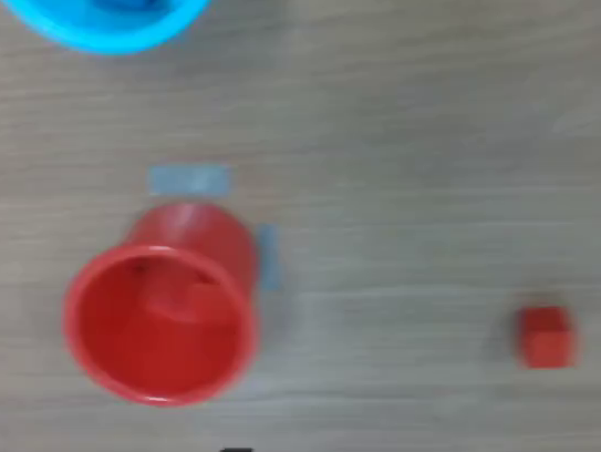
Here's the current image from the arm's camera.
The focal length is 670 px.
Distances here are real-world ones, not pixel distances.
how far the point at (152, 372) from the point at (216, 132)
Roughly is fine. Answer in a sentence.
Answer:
The segment joining the point at (152, 372) and the point at (216, 132) has a length of 136 mm.
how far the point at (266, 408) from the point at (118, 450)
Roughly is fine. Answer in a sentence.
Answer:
The segment joining the point at (266, 408) and the point at (118, 450) has a length of 112 mm.
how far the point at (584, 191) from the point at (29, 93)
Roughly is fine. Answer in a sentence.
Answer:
The segment joining the point at (584, 191) and the point at (29, 93) has a length of 299 mm.
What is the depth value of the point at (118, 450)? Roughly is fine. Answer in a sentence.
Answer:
The point at (118, 450) sits 473 mm from the camera.
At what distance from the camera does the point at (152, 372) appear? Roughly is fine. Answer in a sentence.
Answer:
By my estimate, the point at (152, 372) is 372 mm from the camera.
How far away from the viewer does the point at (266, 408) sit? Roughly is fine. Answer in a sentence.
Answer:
The distance between the camera and the point at (266, 408) comes out to 448 mm.
